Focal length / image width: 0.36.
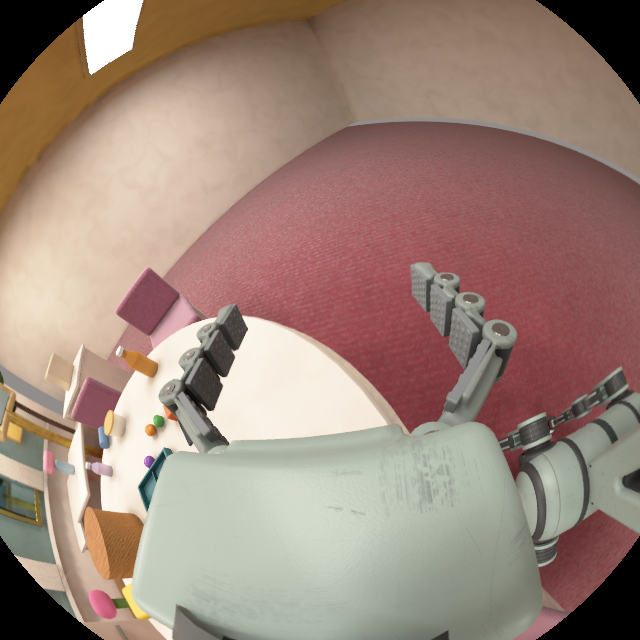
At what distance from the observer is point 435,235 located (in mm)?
1525

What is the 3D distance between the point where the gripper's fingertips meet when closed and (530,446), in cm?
64.4

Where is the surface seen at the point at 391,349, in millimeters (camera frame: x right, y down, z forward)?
(393, 162, 1233)

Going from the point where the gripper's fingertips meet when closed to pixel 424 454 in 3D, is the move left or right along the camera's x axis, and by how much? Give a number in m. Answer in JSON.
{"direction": "right", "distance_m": 0.017}

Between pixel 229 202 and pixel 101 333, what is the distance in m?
3.332

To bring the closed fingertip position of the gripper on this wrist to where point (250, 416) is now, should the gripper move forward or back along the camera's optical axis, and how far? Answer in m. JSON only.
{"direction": "forward", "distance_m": 0.342}

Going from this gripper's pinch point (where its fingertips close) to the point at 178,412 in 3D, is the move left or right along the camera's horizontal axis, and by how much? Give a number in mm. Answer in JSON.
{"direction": "left", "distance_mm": 65}

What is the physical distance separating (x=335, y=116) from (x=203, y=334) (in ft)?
20.676

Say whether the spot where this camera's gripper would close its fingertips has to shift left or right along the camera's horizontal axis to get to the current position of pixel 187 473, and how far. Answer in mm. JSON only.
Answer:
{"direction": "left", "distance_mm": 33}

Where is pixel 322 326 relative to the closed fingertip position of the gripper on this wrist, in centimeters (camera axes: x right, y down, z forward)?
(1.4, 5.6, 135.0)

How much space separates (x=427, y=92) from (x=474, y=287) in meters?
4.829

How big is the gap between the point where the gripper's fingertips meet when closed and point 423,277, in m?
0.063

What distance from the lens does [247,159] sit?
344.0cm

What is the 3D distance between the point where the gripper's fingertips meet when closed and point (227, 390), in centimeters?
51.6

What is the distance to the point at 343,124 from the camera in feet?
14.203

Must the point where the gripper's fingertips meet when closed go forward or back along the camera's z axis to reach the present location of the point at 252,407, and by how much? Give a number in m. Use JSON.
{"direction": "forward", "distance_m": 0.353}

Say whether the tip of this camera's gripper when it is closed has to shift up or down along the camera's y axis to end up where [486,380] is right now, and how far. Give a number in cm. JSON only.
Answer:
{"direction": "down", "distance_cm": 3.5}

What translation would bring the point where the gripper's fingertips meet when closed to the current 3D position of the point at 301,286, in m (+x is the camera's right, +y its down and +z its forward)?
(-0.145, -0.244, 1.626)

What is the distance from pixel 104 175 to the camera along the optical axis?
6.196 feet

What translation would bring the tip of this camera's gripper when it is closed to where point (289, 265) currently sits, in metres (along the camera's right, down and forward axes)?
(-0.268, -0.461, 1.830)
